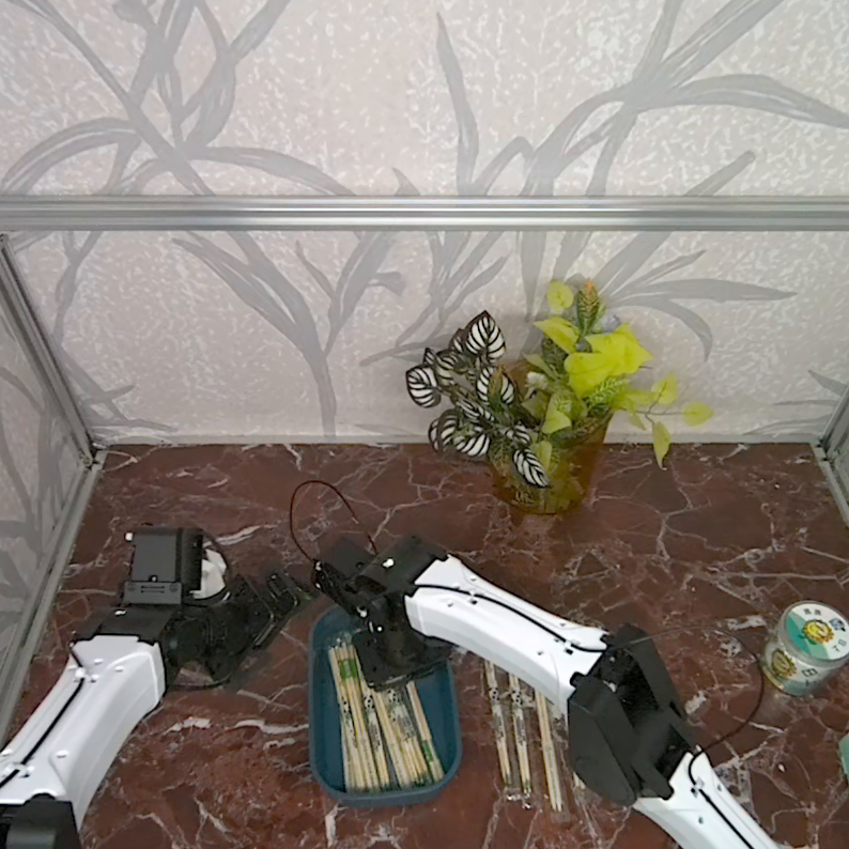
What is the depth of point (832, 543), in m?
1.11
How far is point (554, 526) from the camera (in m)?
1.14
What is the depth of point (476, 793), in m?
0.89
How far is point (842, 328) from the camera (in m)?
1.12
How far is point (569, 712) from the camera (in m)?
0.60
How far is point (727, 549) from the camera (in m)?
1.11
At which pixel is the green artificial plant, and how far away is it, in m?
(552, 410), 0.969 m
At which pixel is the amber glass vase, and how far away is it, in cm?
(567, 462), 118.4 cm
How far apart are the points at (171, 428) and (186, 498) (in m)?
0.15
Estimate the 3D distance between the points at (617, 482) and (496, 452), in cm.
28.3
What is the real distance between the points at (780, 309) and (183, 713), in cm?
95.9
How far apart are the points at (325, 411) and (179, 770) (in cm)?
57.6
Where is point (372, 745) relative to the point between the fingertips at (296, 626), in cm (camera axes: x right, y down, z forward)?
8.2, 14.2, 3.1
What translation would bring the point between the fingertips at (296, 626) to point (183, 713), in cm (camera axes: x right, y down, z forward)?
-14.7, 11.5, 6.9
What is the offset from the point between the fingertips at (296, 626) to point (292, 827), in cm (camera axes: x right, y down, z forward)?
-0.2, 21.7, -1.7
